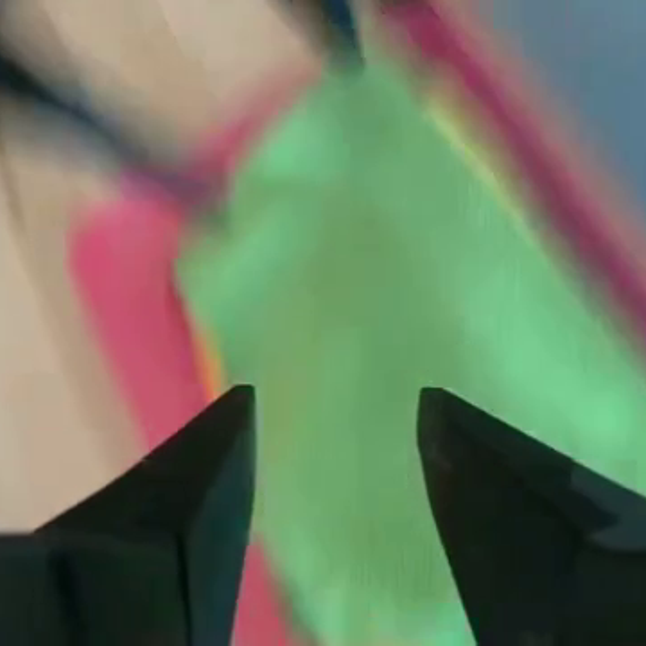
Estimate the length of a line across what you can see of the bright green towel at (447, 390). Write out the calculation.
Physical span ≈ 13.9 cm
Endpoints: (266, 542), (578, 281)
Span in the image = √((578 − 266)² + (542 − 281)²) = 407 px
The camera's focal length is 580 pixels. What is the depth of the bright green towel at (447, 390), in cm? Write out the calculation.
Depth = focal length × physical span ÷ span in the image = 580 × 13.9 ÷ 407 = 19.8 cm
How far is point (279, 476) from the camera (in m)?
0.211
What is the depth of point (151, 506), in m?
0.062
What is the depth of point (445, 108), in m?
0.201
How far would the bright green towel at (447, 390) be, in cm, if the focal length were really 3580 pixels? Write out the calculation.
Depth = focal length × physical span ÷ span in the image = 3580 × 13.9 ÷ 407 = 122.3 cm
